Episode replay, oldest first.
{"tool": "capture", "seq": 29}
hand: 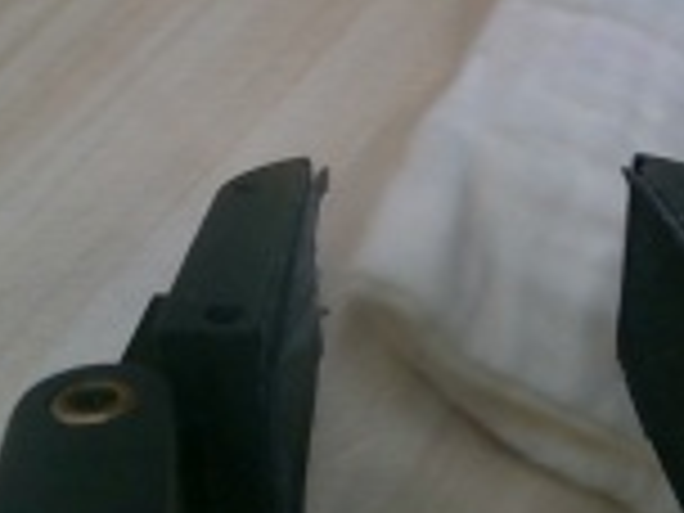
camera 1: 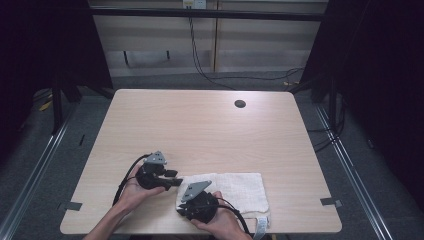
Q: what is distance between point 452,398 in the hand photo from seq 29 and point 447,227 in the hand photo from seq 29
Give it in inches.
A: 0.8 inches
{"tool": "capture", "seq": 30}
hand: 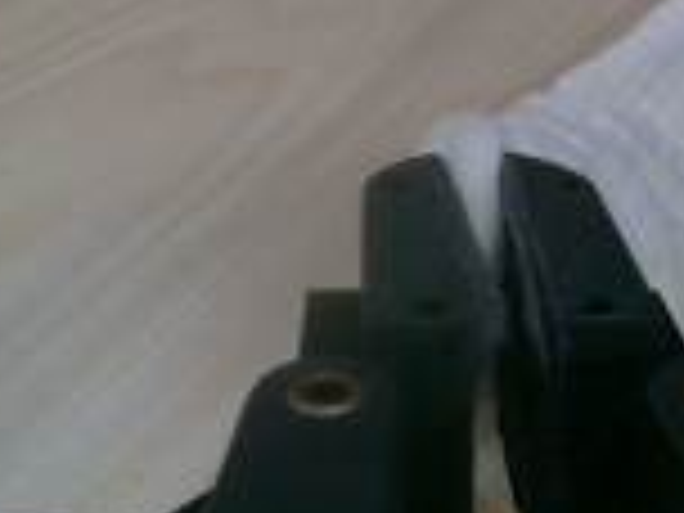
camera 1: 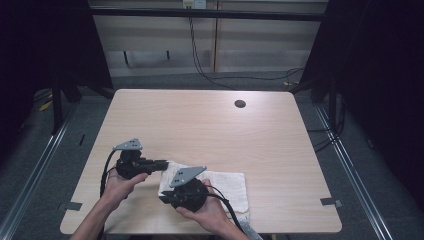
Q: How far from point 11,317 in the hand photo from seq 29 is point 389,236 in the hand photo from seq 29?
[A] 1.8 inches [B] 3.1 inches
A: [A]
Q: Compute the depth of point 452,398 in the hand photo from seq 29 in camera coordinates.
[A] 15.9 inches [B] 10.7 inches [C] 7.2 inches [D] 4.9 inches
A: [D]
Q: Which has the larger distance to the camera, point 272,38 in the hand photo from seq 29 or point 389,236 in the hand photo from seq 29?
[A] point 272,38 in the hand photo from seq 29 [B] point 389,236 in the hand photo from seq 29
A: [A]
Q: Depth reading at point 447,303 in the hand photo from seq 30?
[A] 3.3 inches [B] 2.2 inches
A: [A]
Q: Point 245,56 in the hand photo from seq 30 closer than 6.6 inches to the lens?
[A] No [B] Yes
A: [A]
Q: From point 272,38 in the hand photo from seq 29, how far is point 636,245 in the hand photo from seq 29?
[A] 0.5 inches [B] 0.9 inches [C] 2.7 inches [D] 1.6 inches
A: [C]
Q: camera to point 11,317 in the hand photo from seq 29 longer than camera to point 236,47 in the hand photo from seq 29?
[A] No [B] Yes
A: [A]
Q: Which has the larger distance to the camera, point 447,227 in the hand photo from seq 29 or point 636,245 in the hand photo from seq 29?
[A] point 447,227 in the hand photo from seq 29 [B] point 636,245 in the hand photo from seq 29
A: [A]
